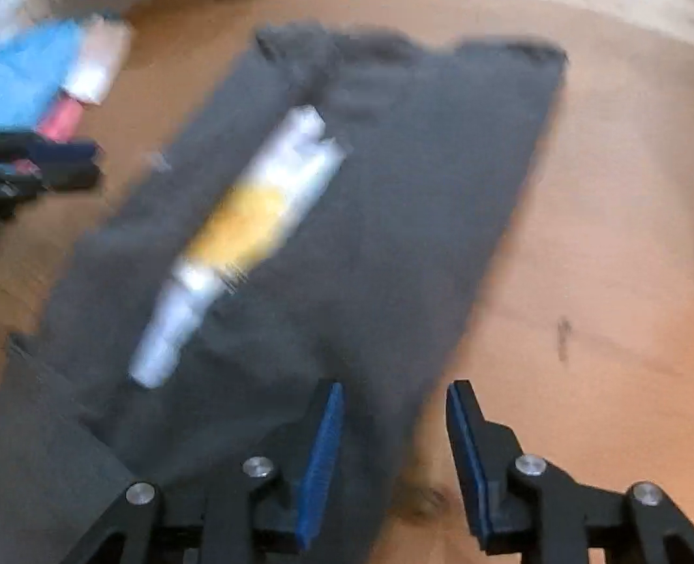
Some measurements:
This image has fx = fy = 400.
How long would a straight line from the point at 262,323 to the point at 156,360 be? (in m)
0.065
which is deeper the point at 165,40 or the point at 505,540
point at 165,40
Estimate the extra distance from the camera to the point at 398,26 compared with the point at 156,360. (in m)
0.136
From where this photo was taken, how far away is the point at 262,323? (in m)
0.180
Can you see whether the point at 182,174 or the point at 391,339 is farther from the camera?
point at 182,174
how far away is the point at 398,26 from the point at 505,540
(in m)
0.395
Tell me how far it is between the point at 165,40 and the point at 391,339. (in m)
0.545
